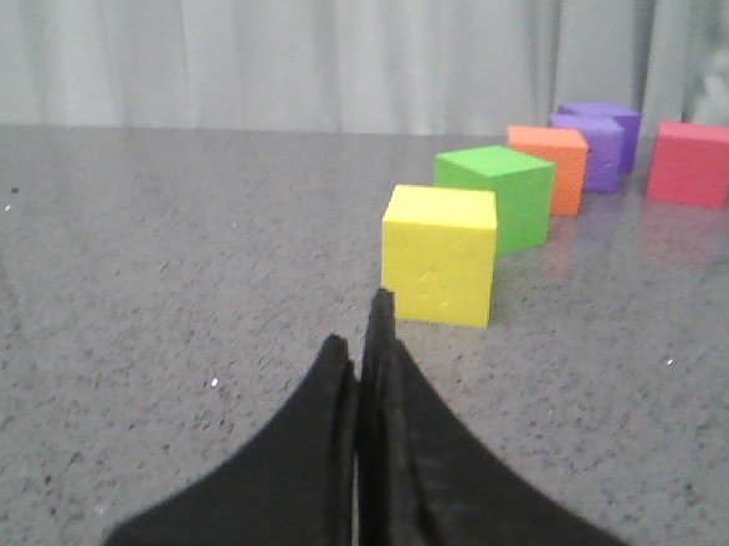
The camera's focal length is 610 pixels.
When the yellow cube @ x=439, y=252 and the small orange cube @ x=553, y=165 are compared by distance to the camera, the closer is the yellow cube.
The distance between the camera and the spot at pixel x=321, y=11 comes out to 70.0 cm.
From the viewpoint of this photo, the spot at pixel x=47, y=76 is 73.9 cm away.
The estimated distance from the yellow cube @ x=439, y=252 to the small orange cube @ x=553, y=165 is 14.7 cm.
